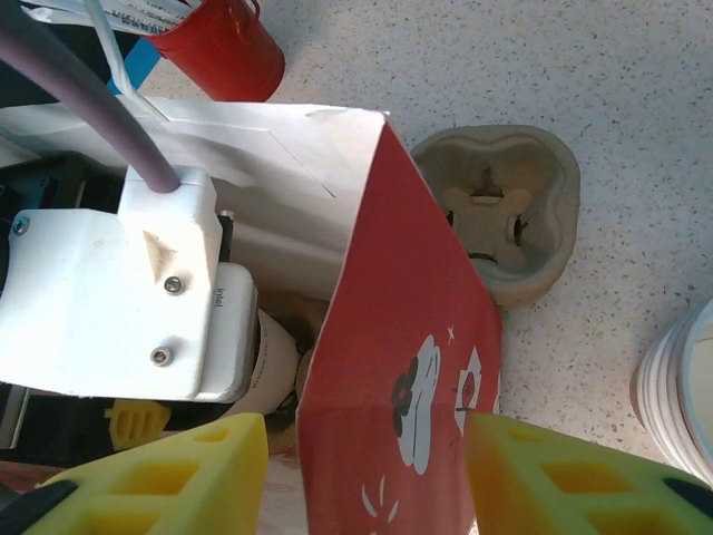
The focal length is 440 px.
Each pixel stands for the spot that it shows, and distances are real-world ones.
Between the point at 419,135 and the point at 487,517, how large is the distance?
1.144 feet

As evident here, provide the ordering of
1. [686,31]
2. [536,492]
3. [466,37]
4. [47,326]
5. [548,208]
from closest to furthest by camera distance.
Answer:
[536,492] → [47,326] → [548,208] → [686,31] → [466,37]

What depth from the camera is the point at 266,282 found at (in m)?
0.28

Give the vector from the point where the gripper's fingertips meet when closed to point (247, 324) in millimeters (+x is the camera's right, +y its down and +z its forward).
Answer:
(-34, -19, 36)

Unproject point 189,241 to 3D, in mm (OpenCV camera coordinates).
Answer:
(-46, -8, 118)

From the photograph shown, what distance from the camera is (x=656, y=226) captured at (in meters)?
0.30

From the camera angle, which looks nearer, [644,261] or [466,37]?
[644,261]

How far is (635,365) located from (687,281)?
6.6 cm

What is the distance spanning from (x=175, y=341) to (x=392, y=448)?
6.5 centimetres

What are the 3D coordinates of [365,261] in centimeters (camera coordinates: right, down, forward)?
(0.2, -0.2, 9.1)

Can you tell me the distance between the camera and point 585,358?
296mm

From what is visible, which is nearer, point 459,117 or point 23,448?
point 23,448

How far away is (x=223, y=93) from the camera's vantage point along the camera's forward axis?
0.44 meters

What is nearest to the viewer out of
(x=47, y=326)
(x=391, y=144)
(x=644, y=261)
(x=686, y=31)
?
(x=391, y=144)

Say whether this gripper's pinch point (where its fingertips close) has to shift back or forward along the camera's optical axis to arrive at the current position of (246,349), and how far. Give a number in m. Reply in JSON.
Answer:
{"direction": "forward", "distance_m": 0.036}

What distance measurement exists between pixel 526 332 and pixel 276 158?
0.25m

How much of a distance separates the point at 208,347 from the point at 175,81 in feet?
1.65

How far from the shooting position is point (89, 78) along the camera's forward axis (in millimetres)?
72

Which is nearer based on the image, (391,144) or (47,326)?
(391,144)

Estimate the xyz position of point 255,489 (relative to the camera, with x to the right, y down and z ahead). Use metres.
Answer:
(-0.020, 0.043, 0.085)

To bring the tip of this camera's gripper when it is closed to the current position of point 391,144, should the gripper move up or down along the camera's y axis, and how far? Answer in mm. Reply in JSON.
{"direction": "up", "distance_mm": 63}

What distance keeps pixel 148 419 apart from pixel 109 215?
10.2 centimetres

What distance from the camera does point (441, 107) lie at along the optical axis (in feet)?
1.26

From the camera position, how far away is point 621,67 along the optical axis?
0.34 meters

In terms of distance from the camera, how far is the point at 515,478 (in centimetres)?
6.5

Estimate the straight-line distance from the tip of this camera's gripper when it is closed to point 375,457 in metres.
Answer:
0.009

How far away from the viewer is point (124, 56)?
583 mm
